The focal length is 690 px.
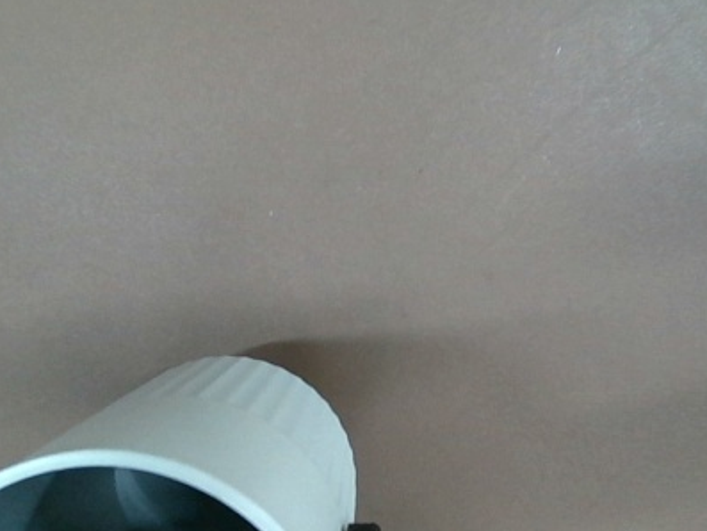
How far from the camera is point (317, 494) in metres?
0.15

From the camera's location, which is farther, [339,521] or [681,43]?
[681,43]

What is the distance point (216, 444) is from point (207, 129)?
11.4 cm

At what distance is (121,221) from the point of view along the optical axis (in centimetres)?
22.3

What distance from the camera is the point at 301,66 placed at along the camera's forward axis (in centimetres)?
21.6

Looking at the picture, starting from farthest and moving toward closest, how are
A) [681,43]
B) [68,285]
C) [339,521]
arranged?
[68,285] > [681,43] > [339,521]

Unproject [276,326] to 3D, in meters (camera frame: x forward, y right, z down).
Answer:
(0.223, -0.024, 0.020)

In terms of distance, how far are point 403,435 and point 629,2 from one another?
150mm

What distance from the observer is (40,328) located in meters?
0.23

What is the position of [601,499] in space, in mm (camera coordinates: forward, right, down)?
(220, 82, 78)

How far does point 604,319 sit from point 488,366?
1.55 inches

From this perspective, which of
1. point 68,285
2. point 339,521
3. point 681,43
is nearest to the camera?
point 339,521

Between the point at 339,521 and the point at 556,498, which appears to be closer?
the point at 339,521

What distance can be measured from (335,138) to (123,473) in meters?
0.12

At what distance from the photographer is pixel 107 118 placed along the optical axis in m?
0.22

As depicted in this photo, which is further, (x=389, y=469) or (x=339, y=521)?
(x=389, y=469)

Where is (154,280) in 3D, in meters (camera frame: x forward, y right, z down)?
(0.224, -0.064, 0.005)

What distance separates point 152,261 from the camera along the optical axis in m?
0.22

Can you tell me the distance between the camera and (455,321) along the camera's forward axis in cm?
21.9

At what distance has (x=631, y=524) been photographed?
0.719ft

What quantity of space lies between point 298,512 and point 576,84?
15.0 cm

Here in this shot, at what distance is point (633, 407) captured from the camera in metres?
0.22

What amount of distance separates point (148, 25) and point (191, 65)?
0.02 meters
